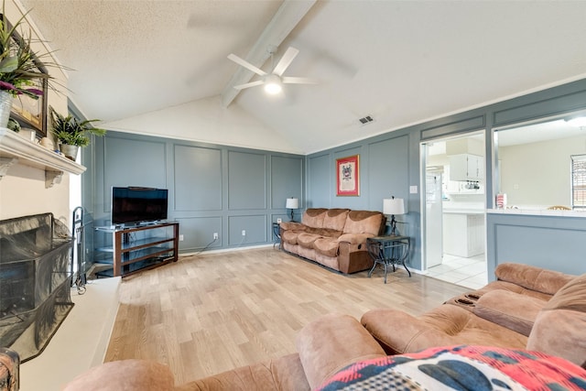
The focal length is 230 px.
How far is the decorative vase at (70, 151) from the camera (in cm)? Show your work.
Opposite edges: (58, 146), (78, 151)
Physical size ≈ 18.1 cm
Size in the image = √((78 - 58)² + (151 - 146)²) = 21 px
Distance = focal length · physical size / size in the image = 230 · 18.1 / 21 = 198.2 cm
